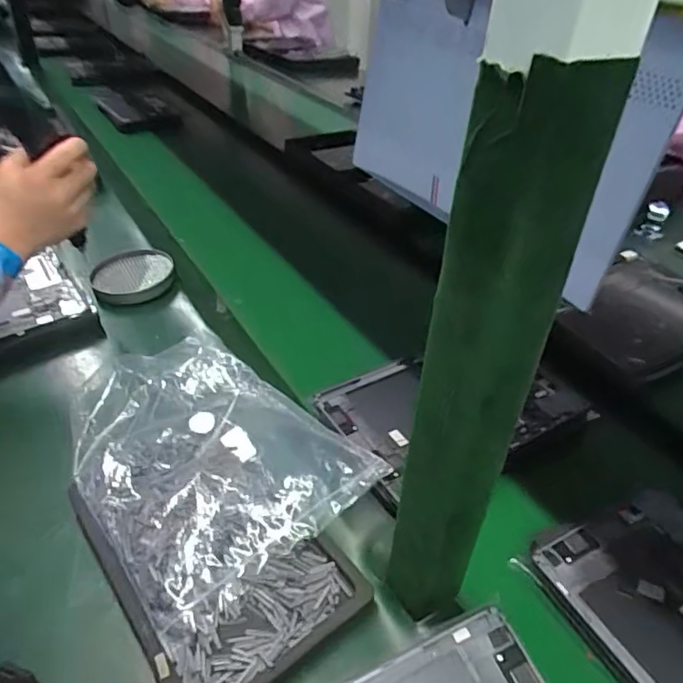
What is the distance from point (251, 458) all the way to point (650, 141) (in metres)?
0.463

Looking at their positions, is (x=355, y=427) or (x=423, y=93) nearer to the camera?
(x=355, y=427)

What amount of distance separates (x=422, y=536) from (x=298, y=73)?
1828mm

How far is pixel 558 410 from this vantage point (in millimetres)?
590

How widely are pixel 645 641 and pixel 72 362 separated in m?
0.625

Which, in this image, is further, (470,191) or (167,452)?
(167,452)

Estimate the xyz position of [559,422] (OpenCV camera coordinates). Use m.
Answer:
(0.226, 0.083, 0.574)

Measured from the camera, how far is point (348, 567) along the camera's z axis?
443mm

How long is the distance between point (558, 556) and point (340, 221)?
0.924 meters

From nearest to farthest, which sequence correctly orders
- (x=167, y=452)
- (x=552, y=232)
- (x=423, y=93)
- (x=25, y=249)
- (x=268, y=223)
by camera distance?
(x=552, y=232), (x=167, y=452), (x=25, y=249), (x=423, y=93), (x=268, y=223)

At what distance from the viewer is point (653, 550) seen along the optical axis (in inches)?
18.21

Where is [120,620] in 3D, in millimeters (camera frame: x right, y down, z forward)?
(-167, 211, 418)

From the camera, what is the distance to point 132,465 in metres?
0.502

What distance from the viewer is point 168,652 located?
394mm

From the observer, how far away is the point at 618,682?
15.35 inches

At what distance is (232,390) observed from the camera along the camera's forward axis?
2.018ft

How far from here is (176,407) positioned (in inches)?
22.71

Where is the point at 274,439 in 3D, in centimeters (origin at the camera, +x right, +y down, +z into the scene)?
(-6.6, 9.6, 54.0)

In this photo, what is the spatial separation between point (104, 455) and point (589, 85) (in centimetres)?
46.1

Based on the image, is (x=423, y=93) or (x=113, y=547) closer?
(x=113, y=547)

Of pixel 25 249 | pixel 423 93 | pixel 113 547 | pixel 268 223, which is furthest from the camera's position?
pixel 268 223

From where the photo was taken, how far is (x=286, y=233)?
4.513ft

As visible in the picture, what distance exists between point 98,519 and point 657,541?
1.551 ft
